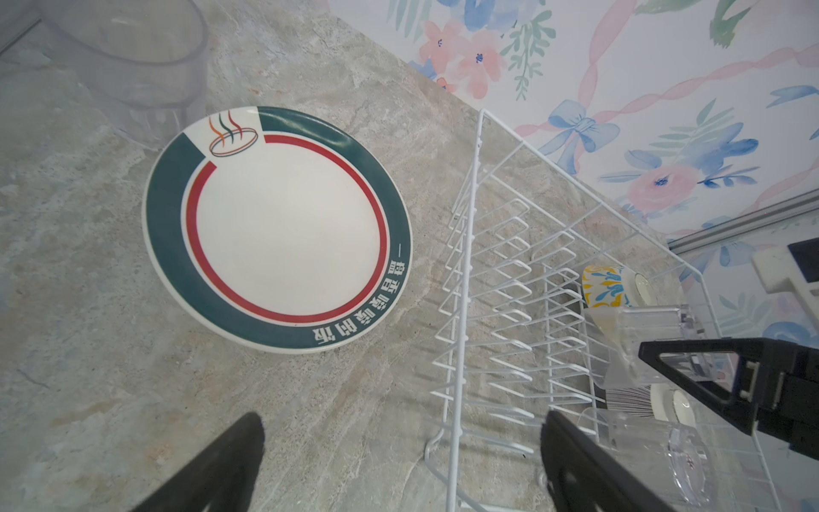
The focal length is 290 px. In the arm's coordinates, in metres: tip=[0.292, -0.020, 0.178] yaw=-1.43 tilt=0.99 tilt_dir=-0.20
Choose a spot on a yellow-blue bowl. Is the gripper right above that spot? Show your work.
Yellow-blue bowl: at (605, 286)
Going straight down, the gripper lands at: (303, 416)
Gap right in the image ≈ 0.398 m
Gap up in the image ≈ 0.153 m
Image right, in the arm's axes = (cos(yaw), sin(yaw)) = (cos(-1.43), sin(-1.43)) = (0.140, -0.990)
Image up, in the arm's axes = (-sin(yaw), cos(yaw)) = (0.990, 0.140)
Move = gap right · image right + gap up · image up = 0.398 · (0.140, -0.990) + 0.153 · (0.990, 0.140) = (0.207, -0.373) m
Goal = tip + move = (0.292, -0.020) + (0.207, -0.373) = (0.499, -0.393) m
Distance to move = √(0.207² + (-0.373)²) = 0.427 m
Lined up (within 0.02 m)? 0.427 ≥ 0.02, so no
